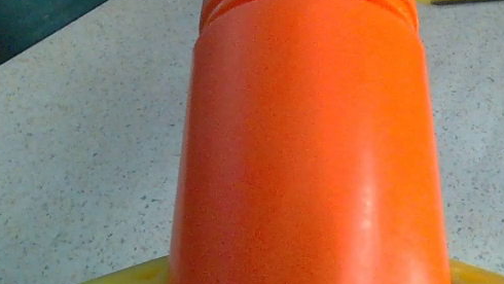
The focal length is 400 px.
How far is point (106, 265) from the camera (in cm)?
29.2
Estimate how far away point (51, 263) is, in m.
0.293
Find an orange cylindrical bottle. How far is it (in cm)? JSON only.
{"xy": [309, 255], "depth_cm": 5.5}
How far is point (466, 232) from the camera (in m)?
0.309
